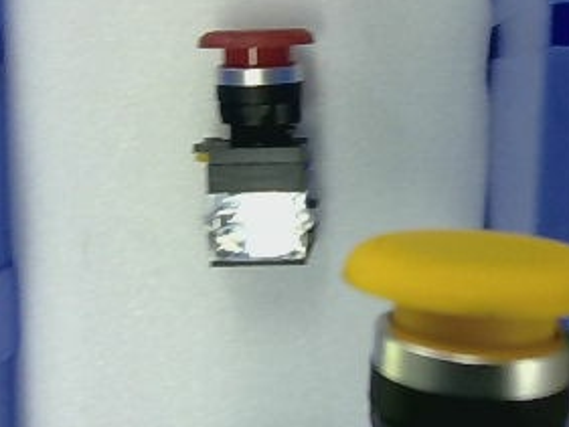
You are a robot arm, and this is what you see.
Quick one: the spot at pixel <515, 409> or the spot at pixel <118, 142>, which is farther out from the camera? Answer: spot at pixel <118, 142>
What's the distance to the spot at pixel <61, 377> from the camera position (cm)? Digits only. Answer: 33.6
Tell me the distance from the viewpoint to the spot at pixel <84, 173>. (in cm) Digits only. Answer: 32.5
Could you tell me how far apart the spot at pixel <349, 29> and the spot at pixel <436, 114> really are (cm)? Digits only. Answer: 4.0
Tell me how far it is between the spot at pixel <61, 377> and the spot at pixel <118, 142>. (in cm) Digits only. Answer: 8.4
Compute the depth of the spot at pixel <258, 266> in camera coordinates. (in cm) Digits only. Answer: 31.4
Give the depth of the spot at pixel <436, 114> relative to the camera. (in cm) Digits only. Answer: 30.6
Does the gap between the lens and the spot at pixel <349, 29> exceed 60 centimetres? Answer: no
